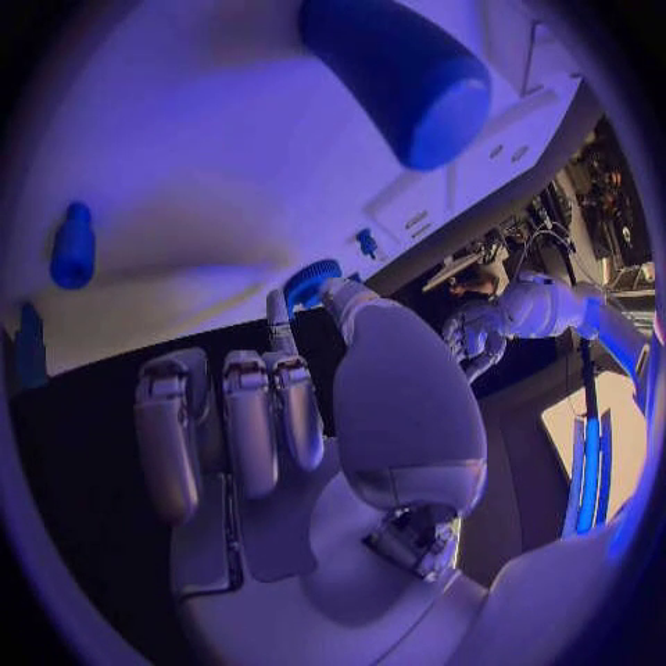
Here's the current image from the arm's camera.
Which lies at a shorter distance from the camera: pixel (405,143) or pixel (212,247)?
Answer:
pixel (405,143)
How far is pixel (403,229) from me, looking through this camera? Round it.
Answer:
approx. 16cm
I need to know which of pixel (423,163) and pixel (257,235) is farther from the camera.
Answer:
pixel (257,235)
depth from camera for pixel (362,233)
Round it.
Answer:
approx. 15cm
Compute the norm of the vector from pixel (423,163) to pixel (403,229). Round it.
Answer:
approx. 16cm
